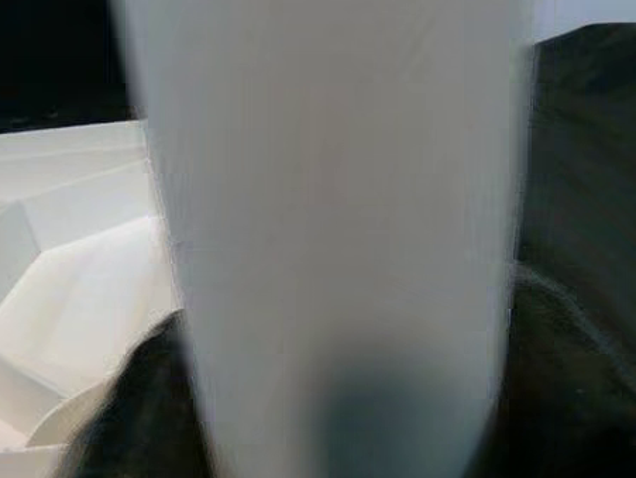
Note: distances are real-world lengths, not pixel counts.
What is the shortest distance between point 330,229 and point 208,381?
22mm

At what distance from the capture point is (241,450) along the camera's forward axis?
6.0 cm

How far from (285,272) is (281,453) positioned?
0.064 feet

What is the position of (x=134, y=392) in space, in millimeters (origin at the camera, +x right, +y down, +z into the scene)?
(-21, 18, 65)

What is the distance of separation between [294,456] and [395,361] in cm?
1.5

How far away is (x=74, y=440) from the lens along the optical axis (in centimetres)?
6.5

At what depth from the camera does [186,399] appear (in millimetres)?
63

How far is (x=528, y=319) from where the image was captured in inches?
2.64

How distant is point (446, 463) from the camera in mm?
62

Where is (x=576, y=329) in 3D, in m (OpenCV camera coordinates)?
(0.030, 0.010, 0.068)

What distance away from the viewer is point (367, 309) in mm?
54

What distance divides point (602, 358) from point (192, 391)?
4.5cm

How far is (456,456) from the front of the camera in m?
0.062

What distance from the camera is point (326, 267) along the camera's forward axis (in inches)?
2.09

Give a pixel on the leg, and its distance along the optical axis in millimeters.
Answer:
[326, 226], 52 millimeters
